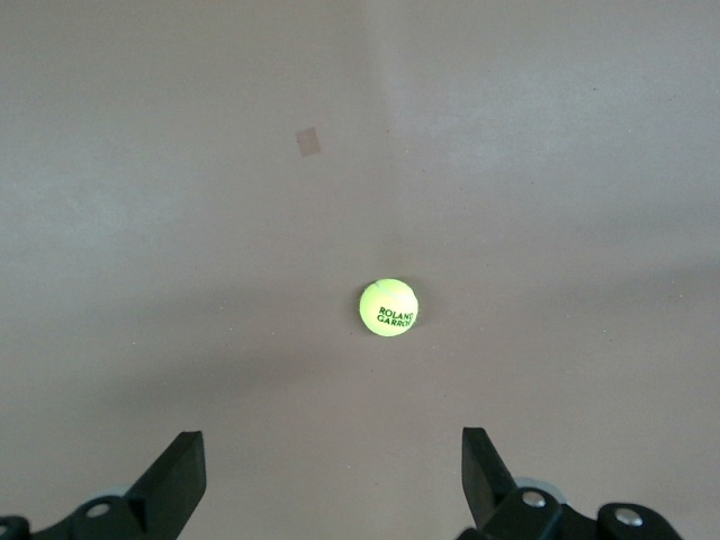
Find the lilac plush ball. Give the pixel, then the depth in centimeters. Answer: no lilac plush ball in this image
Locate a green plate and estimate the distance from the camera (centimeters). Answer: no green plate visible
